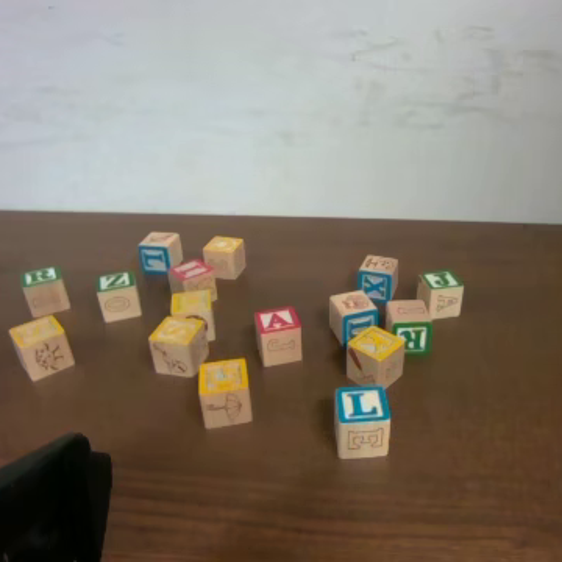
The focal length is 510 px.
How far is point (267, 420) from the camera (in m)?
0.332
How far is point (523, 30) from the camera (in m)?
0.518
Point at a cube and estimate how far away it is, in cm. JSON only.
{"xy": [278, 331], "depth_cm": 37.0}
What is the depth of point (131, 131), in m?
0.586
